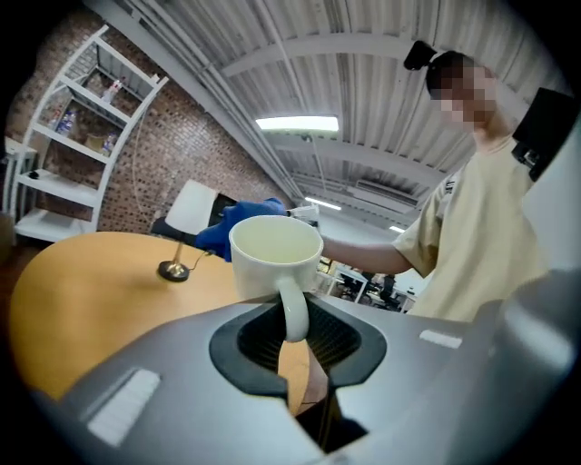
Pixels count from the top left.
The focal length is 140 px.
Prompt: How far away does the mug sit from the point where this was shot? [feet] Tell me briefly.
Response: From the lens, the mug is about 0.5 ft away.

